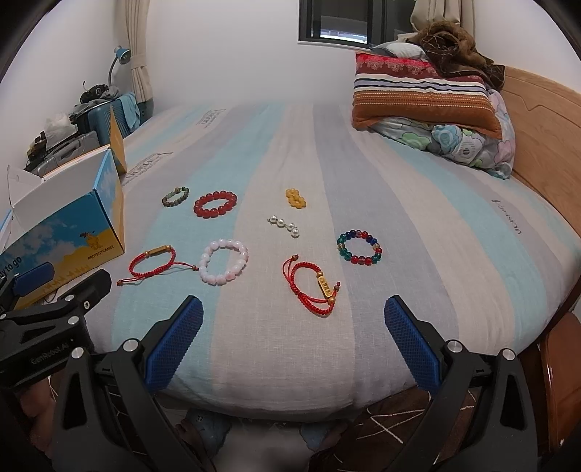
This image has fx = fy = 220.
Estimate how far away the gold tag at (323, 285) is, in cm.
24.8
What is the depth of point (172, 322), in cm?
7.8
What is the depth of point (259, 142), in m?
0.669
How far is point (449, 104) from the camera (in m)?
0.586
